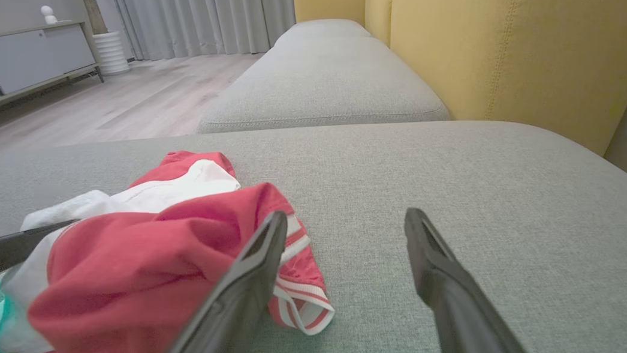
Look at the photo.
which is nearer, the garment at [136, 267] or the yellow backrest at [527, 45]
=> garment
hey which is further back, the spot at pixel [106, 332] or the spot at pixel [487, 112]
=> spot at pixel [487, 112]
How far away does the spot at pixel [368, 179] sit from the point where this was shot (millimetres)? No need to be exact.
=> 293
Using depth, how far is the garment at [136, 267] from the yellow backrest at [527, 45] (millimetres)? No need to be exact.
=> 615
